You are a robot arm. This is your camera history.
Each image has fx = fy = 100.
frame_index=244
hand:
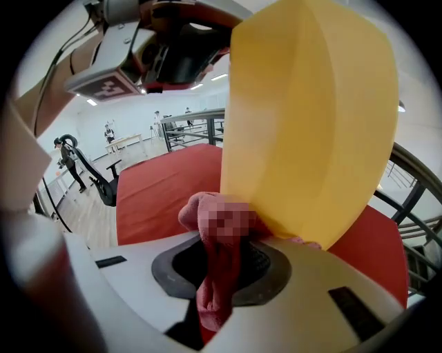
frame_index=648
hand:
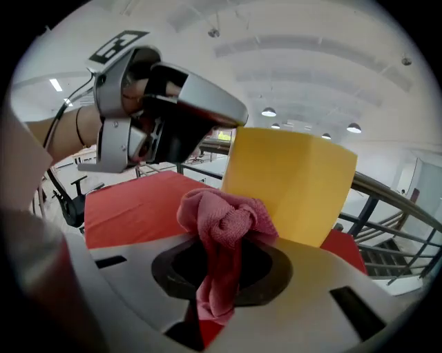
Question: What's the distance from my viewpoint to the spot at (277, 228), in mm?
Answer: 81

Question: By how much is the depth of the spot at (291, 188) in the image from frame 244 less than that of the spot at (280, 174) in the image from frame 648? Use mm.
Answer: 22

